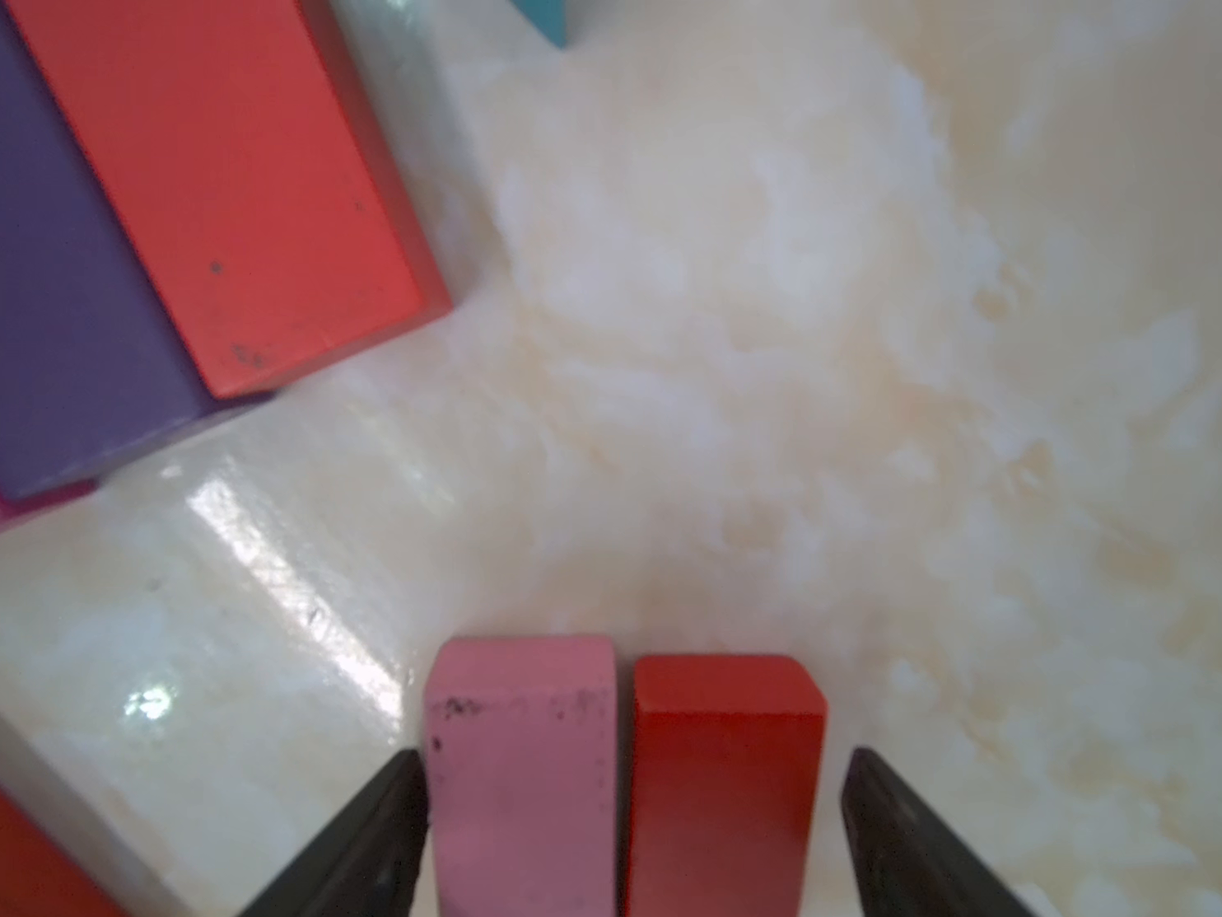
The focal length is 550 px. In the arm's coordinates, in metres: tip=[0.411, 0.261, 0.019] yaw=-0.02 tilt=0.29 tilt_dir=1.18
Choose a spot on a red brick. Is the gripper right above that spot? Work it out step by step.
Red brick: at (725, 815)
Going straight down, the gripper lands at: (636, 789)
Error right in the picture ≈ 0.013 m
Error up in the picture ≈ 0.002 m
Picture right, in the arm's axes = (cos(yaw), sin(yaw)) = (cos(-0.02), sin(-0.02)) = (1.000, -0.020)
Picture up, in the arm's axes = (-sin(yaw), cos(yaw)) = (0.020, 1.000)
Move = error right · picture right + error up · picture up = 0.013 · (1.000, -0.020) + 0.002 · (0.020, 1.000) = (0.013, 0.002) m
New position = tip + move = (0.411, 0.261) + (0.013, 0.002) = (0.424, 0.263) m
Length of the move = √(0.013² + 0.002²) = 0.013 m
Lined up (within 0.02 m)? 0.013 < 0.02, so yes
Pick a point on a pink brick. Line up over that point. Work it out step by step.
Pink brick: at (524, 815)
Going straight down, the gripper lands at: (636, 789)
Error right in the picture ≈ -0.018 m
Error up in the picture ≈ 0.005 m, ignoring height (the point only appears below the landing spot because of the viewpoint)
Picture right, in the arm's axes = (cos(yaw), sin(yaw)) = (cos(-0.02), sin(-0.02)) = (1.000, -0.020)
Picture up, in the arm's axes = (-sin(yaw), cos(yaw)) = (0.020, 1.000)
Move = error right · picture right + error up · picture up = -0.018 · (1.000, -0.020) + 0.005 · (0.020, 1.000) = (-0.018, 0.005) m
New position = tip + move = (0.411, 0.261) + (-0.018, 0.005) = (0.393, 0.266) m
Length of the move = √((-0.018)² + 0.005²) = 0.019 m
Lined up before moving (within 0.02 m)? 0.019 < 0.02, so yes
